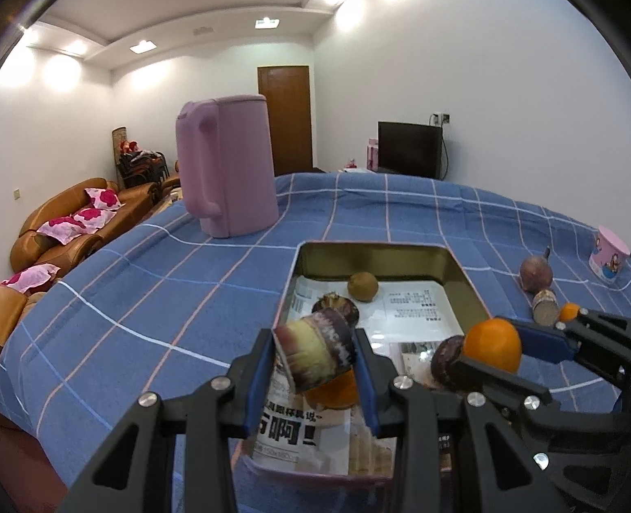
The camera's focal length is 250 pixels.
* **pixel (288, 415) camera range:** 129 millimeters.
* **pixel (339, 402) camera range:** 124 millimeters.
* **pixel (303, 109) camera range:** 3842 millimeters.
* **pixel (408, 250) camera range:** 233 millimeters.
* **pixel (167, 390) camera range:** 138 millimeters.
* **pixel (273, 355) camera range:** 105 millimeters.
